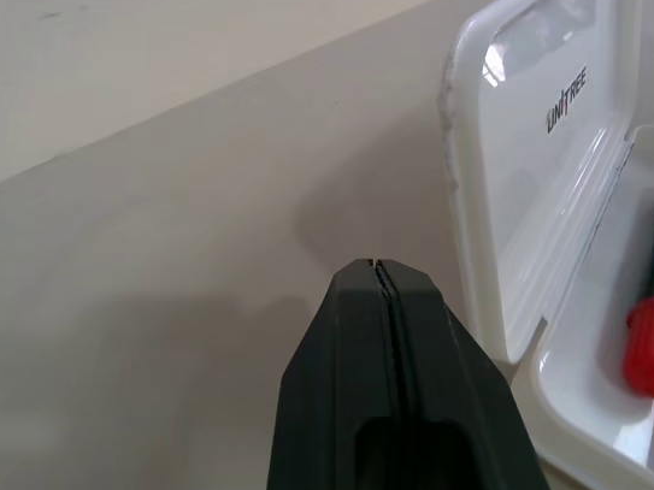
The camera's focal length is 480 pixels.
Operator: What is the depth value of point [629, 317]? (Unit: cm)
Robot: about 16.1 cm
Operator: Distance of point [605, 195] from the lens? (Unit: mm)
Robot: about 202 mm
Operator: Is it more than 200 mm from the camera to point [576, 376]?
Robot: no
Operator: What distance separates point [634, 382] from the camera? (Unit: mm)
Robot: about 145 mm
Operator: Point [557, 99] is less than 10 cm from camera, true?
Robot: no
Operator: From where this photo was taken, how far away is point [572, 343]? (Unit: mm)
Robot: about 157 mm
